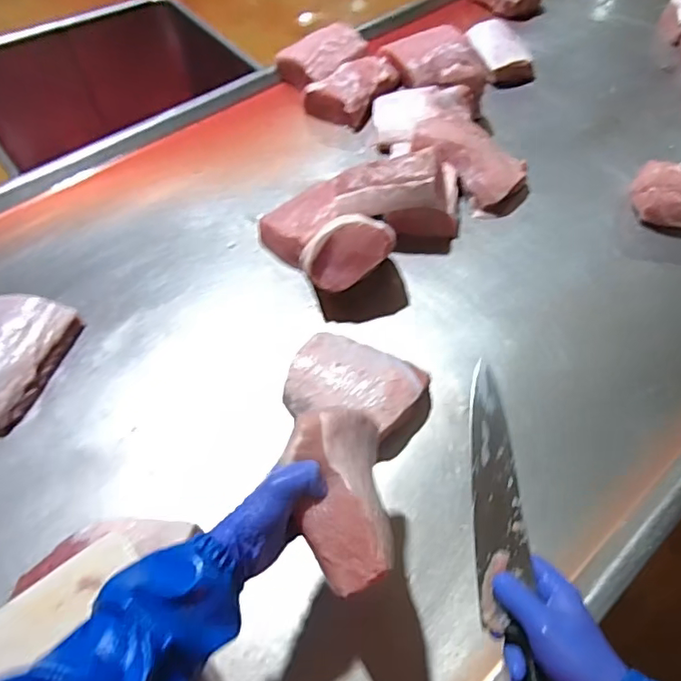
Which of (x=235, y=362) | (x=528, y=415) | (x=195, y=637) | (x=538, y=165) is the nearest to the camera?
(x=195, y=637)

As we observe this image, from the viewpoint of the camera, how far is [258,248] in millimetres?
922

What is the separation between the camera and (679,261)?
0.843 meters

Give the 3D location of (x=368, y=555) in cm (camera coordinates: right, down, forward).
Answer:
(2.4, 18.0, 43.1)

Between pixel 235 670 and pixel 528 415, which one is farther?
pixel 528 415

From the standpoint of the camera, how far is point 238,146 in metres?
1.116

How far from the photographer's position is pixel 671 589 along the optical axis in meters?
1.215

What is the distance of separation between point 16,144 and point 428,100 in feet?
4.025

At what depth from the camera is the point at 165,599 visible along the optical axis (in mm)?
380

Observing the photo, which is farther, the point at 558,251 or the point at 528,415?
the point at 558,251

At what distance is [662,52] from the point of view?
1.219 m

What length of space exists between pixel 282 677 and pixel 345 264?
1.681ft

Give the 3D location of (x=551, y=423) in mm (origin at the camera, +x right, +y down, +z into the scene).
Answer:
(290, 114, 696)

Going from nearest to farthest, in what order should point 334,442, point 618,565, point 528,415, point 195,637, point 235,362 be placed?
point 195,637
point 334,442
point 618,565
point 528,415
point 235,362

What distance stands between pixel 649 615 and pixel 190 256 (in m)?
1.333

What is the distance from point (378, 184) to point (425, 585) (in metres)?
0.578

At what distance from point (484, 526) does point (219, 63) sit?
5.780ft

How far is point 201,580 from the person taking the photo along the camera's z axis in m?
0.401

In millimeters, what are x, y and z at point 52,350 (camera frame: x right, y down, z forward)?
(-395, 18, 801)

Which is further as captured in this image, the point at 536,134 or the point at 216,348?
the point at 536,134

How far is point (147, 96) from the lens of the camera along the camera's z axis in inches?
69.73

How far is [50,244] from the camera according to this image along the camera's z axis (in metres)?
0.961

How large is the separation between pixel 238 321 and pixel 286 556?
1.215 ft
